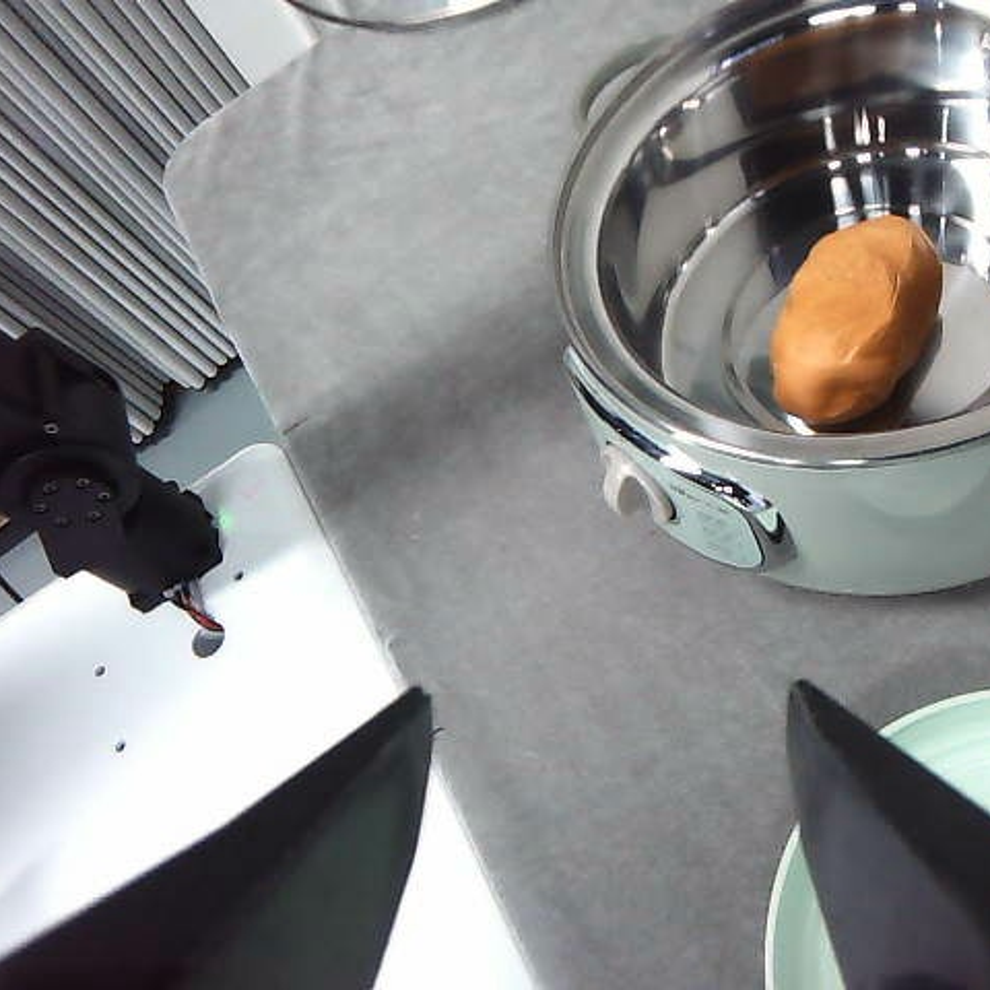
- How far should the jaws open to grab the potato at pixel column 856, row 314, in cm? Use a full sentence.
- In reality, the potato at pixel column 856, row 314 is 6.0 cm wide.
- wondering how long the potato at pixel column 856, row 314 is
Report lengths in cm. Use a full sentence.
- The real-world length of the potato at pixel column 856, row 314 comes to approximately 8.9 cm.
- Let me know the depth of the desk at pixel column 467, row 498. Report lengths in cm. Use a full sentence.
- The desk at pixel column 467, row 498 sits 50.1 cm from the camera.
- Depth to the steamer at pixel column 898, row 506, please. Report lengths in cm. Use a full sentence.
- The estimated depth of the steamer at pixel column 898, row 506 from the camera is 31.5 cm.
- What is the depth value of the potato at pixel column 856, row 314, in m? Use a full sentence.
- Seen from the camera, the potato at pixel column 856, row 314 lies at a depth of 0.356 m.
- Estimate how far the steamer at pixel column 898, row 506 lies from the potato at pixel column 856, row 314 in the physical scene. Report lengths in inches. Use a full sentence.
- A string stretched from the potato at pixel column 856, row 314 to the steamer at pixel column 898, row 506 would measure 3.3 in.
